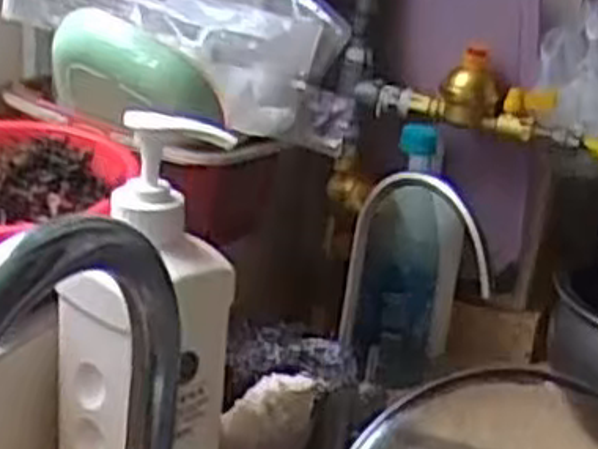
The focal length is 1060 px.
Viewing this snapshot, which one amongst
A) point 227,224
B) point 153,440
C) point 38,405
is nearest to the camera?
point 153,440

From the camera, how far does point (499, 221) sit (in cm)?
96.6

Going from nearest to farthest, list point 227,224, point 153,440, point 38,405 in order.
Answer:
point 153,440 < point 38,405 < point 227,224

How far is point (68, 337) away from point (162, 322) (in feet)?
0.544

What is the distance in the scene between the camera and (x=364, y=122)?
3.134 feet

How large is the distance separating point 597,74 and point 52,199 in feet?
1.503

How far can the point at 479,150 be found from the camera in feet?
3.018

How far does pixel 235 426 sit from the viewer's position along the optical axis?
71.0cm

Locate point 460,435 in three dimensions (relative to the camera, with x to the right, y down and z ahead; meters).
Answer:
(0.137, 0.179, 0.888)

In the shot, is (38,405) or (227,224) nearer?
(38,405)

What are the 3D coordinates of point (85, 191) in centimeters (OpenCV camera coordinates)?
(-14.3, -2.2, 74.0)

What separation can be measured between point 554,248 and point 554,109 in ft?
0.487

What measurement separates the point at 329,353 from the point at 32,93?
314 millimetres

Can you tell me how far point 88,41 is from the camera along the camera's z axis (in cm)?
76.4

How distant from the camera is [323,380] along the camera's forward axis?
760mm

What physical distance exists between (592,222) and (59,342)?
0.521 meters

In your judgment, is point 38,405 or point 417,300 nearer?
point 38,405

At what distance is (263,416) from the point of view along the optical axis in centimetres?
71.5

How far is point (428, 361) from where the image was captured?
976 millimetres

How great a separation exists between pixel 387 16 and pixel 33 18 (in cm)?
33.3

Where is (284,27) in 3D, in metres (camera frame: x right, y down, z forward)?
(-0.010, -0.145, 0.800)

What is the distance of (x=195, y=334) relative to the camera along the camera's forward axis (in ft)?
2.075
